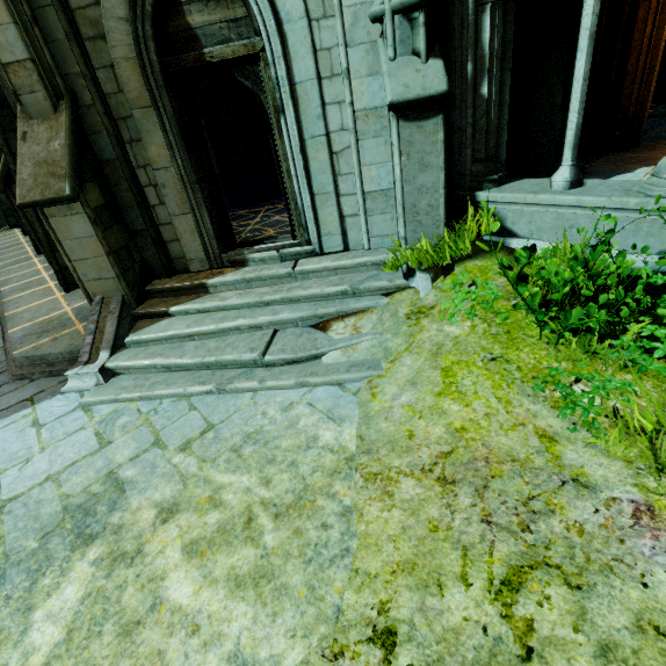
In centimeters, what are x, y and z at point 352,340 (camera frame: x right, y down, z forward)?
(24, 9, 460)

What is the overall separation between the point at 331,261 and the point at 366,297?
886 mm

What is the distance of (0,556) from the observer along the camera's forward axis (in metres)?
3.08

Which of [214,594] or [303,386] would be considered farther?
[303,386]

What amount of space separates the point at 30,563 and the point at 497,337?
178 inches

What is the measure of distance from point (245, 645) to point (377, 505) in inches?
46.7

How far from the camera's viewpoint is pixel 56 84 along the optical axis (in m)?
4.56

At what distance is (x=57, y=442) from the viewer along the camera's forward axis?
416 centimetres

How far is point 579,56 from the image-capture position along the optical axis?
12.1 ft

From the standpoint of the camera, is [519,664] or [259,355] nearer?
[519,664]

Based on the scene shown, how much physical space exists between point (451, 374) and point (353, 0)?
4.33m

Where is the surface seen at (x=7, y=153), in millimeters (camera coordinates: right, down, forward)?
(-5693, -3142, 6363)

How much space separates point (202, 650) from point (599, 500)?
2.55 meters

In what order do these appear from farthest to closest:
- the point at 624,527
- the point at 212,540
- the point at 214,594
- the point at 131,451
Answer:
1. the point at 131,451
2. the point at 212,540
3. the point at 214,594
4. the point at 624,527

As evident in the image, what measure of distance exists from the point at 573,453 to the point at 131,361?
4967mm

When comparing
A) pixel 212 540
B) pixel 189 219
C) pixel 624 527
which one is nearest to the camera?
pixel 624 527

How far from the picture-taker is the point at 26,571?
2932 mm

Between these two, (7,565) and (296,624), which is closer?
(296,624)

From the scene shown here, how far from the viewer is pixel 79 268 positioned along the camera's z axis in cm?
532

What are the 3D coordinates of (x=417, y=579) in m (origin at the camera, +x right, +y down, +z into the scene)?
(0.50, 1.47, 2.27)

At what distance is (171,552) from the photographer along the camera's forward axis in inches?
113

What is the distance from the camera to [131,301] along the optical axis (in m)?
5.54

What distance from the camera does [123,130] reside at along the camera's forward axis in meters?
5.01
